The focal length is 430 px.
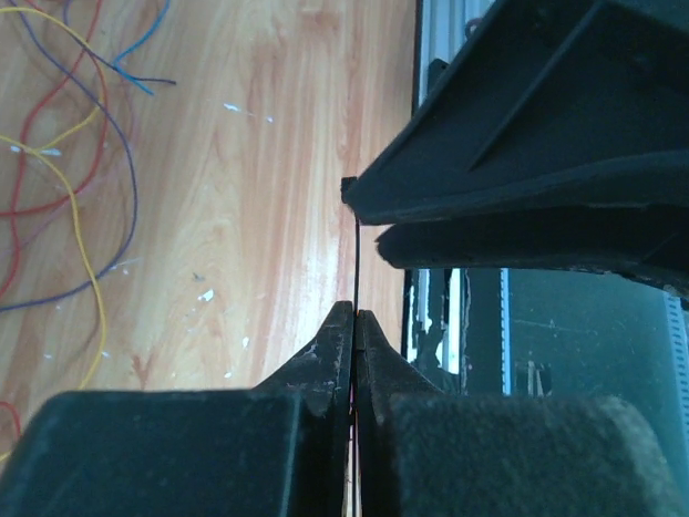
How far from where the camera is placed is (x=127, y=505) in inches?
1.15

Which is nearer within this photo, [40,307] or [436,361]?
[40,307]

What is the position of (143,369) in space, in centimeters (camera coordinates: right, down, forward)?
(-13.1, 7.2, 28.4)

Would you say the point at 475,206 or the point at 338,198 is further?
the point at 338,198

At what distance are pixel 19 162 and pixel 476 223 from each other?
0.950ft

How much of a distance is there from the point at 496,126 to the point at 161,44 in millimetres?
328

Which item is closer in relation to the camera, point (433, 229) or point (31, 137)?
point (433, 229)

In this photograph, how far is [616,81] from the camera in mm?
96

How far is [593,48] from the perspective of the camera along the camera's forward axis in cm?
9.6

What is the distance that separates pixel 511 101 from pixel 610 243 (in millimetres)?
54

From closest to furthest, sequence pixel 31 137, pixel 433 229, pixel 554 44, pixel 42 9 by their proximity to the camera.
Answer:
pixel 554 44, pixel 433 229, pixel 31 137, pixel 42 9

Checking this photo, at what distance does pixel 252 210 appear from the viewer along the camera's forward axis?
0.347 meters

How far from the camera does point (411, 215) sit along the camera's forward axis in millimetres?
116

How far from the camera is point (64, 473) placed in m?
0.030

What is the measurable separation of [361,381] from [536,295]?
463 millimetres

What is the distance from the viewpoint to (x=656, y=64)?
0.088m

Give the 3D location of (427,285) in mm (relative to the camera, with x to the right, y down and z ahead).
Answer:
(80, 26, 418)

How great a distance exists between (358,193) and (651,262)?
3.45 inches

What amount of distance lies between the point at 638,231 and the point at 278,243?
10.48 inches

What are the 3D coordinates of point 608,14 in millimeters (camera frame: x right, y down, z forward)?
(55, -51, 88)

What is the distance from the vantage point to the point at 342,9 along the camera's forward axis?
0.448 metres

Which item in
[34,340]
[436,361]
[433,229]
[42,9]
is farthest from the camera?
[436,361]

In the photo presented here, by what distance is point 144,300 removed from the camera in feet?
0.964
